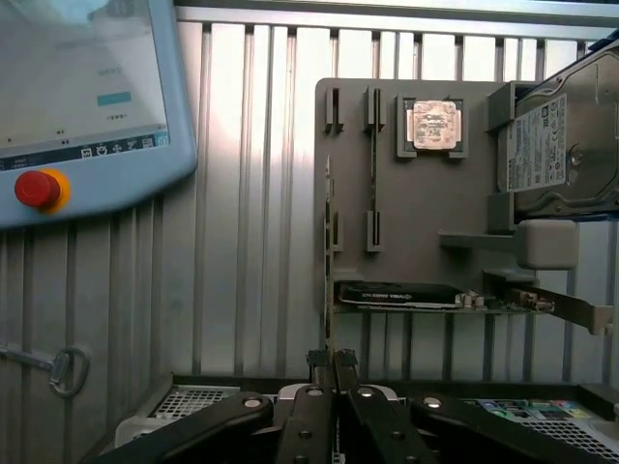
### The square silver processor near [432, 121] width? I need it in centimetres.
~4.8 centimetres

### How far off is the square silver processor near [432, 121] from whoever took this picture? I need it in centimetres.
~33.8 centimetres

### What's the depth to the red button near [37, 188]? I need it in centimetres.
~29.3 centimetres

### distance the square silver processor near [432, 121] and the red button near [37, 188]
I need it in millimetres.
~332 millimetres

